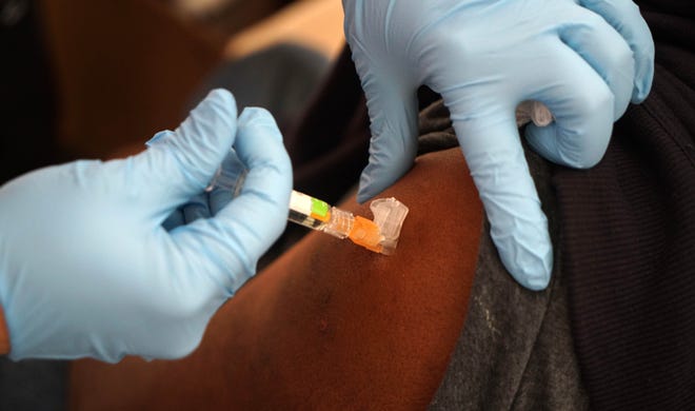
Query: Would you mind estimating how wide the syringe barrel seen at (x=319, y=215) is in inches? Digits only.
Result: 0.4
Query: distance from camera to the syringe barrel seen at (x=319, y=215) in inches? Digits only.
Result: 13.8
